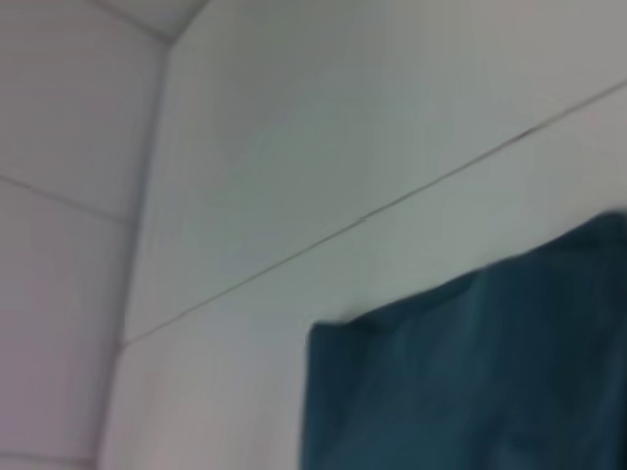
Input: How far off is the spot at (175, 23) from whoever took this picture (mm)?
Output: That's 1061 mm.
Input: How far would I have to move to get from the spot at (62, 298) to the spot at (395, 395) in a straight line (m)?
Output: roughly 0.644 m
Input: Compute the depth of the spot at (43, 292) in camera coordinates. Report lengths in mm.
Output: That's 854 mm.
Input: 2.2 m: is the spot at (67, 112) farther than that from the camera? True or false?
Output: false
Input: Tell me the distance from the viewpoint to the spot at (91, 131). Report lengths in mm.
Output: It's 963 mm away.
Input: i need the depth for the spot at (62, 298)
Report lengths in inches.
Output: Approximately 34.1 in.
